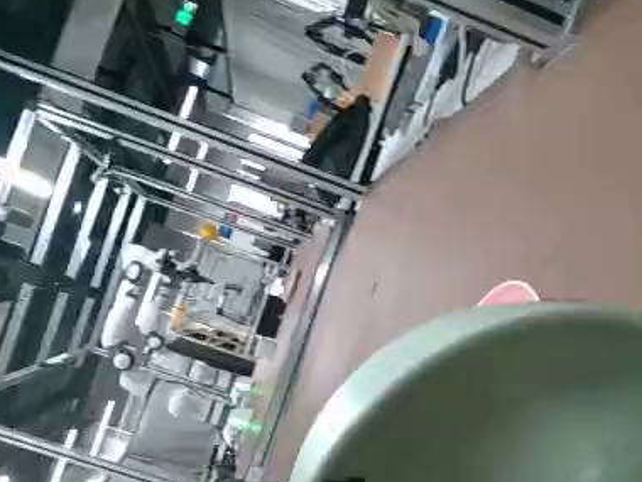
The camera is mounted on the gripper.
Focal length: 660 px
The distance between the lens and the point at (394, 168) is 144.6cm.
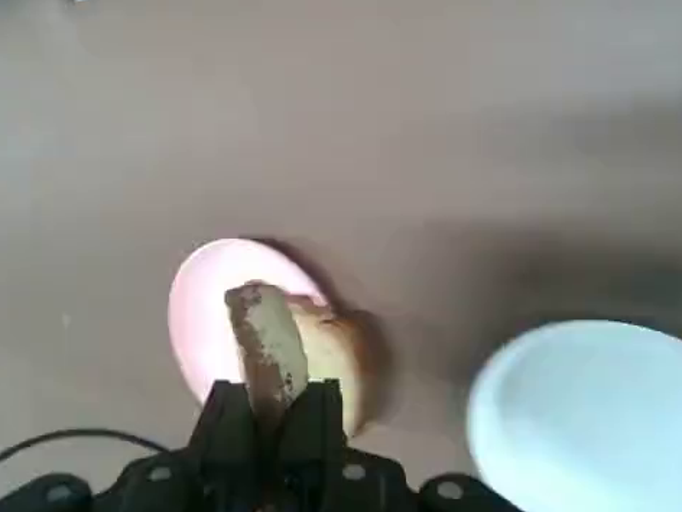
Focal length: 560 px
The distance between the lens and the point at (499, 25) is 35.9cm.
